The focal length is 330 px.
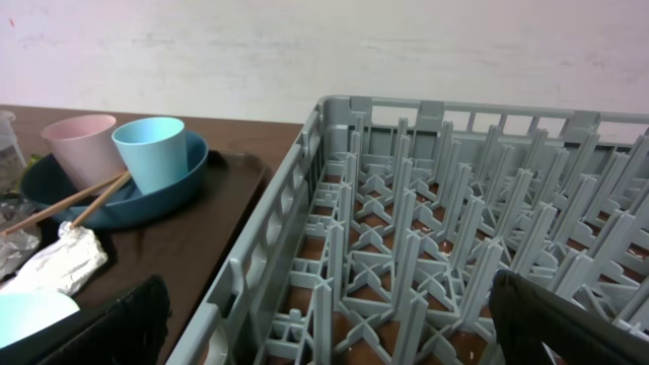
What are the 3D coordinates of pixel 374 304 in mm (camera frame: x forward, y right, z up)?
(261, 42, -98)

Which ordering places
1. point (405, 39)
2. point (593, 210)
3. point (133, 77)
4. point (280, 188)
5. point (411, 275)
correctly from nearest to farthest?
point (411, 275) < point (280, 188) < point (593, 210) < point (405, 39) < point (133, 77)

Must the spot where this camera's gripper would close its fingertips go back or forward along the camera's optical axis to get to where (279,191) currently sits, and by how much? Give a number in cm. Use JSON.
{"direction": "forward", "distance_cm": 16.6}

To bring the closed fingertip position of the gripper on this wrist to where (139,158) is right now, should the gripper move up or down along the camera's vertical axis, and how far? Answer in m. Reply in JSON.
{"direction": "up", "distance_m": 0.059}

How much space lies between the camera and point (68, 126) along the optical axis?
39.0cm

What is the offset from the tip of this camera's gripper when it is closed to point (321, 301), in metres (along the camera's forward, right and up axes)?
(0.094, 0.000, -0.034)

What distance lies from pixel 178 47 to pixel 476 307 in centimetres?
60.0

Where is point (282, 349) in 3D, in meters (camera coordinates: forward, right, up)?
(0.235, -0.028, -0.121)

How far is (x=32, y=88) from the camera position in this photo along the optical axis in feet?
2.196

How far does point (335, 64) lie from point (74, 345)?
54.8 centimetres

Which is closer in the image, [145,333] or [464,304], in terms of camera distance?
[145,333]

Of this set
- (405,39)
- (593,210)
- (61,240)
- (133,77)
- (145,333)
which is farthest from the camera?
(133,77)

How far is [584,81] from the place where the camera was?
1.673 feet

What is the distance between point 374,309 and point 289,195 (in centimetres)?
12.1

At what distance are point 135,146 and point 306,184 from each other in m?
0.184

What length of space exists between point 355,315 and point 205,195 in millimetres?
255

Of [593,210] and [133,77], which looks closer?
[593,210]

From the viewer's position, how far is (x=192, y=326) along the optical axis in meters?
0.153

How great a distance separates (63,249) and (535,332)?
36.9 cm

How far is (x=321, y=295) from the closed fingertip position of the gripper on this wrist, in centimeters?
9.7

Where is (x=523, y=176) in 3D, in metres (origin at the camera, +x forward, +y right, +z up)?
(0.306, 0.190, 0.004)

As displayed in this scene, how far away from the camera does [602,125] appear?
49.1cm

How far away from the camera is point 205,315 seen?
15.8 centimetres

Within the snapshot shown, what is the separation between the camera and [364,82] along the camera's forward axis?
0.563 metres

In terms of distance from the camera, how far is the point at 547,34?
19.20 inches

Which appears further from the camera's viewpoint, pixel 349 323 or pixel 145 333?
pixel 349 323

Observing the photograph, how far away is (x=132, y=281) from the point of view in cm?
29.9
